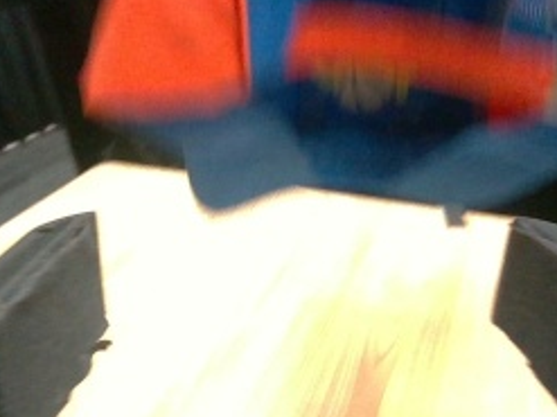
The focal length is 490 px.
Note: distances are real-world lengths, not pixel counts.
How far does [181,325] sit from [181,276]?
0.235 ft

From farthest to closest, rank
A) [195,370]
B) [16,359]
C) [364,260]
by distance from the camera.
[364,260] > [195,370] > [16,359]

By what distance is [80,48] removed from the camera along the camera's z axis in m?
1.412

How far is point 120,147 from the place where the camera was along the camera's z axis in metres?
1.616

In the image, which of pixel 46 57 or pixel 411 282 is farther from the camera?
pixel 46 57

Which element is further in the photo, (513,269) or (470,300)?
(470,300)

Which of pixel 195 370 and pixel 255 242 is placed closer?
pixel 195 370

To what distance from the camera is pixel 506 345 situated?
38.0 centimetres

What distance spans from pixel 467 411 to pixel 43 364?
328mm

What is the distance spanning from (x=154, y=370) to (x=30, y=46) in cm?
244.9

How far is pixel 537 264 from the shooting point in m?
0.089

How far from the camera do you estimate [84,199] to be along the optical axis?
0.635m

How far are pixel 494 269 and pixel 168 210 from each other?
0.366 metres

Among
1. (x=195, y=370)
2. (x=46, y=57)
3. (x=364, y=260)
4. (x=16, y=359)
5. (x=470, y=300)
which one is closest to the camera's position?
(x=16, y=359)

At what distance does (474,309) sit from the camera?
0.416m

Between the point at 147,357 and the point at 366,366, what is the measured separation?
174 mm

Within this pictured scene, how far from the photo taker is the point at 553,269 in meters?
0.084

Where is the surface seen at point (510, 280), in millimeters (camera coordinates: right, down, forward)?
(45, 14, 97)

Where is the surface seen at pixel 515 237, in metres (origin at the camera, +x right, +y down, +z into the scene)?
(0.045, 0.006, 0.094)

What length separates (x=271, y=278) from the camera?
47.0 cm

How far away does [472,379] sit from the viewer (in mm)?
354

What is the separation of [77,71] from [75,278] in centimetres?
154.5

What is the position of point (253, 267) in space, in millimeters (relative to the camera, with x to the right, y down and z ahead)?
(-26, 59, 488)
